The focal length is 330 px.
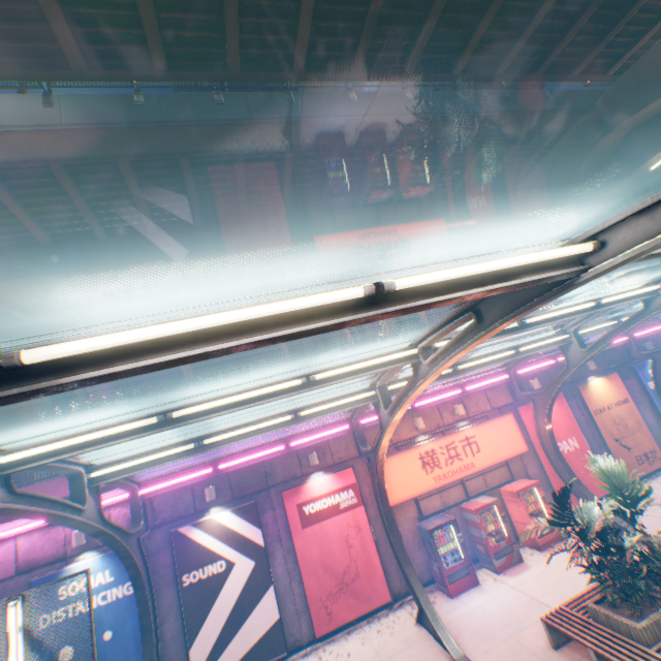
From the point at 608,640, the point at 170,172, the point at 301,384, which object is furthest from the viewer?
the point at 170,172

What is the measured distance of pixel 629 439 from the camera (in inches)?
587

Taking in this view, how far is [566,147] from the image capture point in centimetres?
1512

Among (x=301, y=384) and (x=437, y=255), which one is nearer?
(x=301, y=384)

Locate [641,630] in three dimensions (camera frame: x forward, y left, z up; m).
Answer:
(6.23, -5.87, -5.66)

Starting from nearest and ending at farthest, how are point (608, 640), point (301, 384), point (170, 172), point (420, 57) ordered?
1. point (301, 384)
2. point (608, 640)
3. point (420, 57)
4. point (170, 172)

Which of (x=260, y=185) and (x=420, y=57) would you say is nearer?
(x=420, y=57)

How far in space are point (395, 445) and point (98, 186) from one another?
13.8 metres

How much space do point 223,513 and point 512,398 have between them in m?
12.0

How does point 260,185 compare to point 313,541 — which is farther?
point 260,185

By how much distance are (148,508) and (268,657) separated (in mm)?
5673

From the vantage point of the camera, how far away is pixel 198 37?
8.06 metres

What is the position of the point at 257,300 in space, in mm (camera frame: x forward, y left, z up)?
(18734, 4127, 1727)

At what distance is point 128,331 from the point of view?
1987mm

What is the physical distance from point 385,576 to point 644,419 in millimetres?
14339

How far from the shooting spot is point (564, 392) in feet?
50.0

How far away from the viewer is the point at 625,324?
9.40m

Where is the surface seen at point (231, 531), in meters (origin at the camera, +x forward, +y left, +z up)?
(10.66, 3.18, -6.48)

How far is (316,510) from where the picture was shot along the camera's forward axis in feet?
37.3

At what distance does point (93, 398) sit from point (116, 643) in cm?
2553

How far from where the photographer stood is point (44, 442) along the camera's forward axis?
191 inches

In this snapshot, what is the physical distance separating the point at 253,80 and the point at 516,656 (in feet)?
51.6

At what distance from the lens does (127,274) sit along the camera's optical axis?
12.9 m
